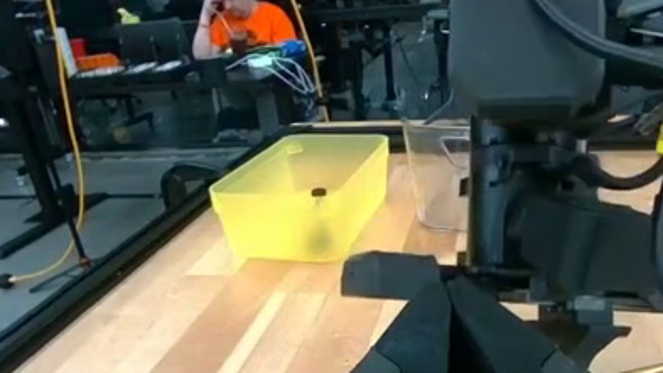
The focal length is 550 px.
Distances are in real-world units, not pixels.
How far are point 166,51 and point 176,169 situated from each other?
188.5 cm

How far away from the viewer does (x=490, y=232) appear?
10.38 inches

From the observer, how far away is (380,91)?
3.266 metres

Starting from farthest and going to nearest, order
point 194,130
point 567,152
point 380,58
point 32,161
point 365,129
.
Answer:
point 194,130 > point 380,58 > point 32,161 > point 365,129 > point 567,152

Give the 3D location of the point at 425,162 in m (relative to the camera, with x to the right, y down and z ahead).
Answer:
(0.087, -0.021, 0.495)

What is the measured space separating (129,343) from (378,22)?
2.937 m

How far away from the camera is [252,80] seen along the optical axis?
7.265 ft

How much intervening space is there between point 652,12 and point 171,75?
1687 mm

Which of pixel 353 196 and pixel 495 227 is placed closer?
pixel 495 227

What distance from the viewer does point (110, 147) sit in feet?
12.478

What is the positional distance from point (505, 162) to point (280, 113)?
6.941 feet

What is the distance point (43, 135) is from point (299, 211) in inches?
109.52

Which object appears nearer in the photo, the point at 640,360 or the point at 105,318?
the point at 640,360

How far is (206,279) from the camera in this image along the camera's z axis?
495mm

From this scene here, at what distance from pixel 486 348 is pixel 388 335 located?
1.4cm

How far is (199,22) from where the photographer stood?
2.531 meters

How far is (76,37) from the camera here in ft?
9.017

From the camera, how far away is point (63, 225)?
3050 millimetres

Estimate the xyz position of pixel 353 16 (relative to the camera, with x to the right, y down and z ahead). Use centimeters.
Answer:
(12.8, -93.6, 304.5)

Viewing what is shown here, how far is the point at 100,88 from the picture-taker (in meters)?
2.215

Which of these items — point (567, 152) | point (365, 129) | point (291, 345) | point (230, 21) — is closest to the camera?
point (567, 152)

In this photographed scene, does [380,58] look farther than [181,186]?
Yes

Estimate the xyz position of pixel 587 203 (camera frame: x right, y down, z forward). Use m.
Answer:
(0.114, 0.007, 0.232)
